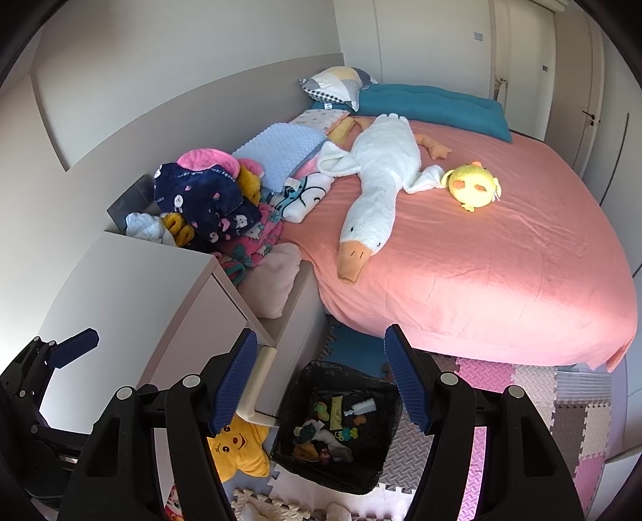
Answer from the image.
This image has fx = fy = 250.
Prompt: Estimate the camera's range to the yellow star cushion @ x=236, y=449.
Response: approximately 26.4 inches

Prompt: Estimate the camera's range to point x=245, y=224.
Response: approximately 23.5 inches

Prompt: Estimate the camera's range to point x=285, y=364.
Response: approximately 26.1 inches

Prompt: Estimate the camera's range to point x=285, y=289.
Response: approximately 25.6 inches

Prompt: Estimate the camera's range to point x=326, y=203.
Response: approximately 32.0 inches

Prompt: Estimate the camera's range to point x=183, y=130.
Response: approximately 26.2 inches

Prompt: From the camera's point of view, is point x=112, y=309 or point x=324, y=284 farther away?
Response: point x=324, y=284

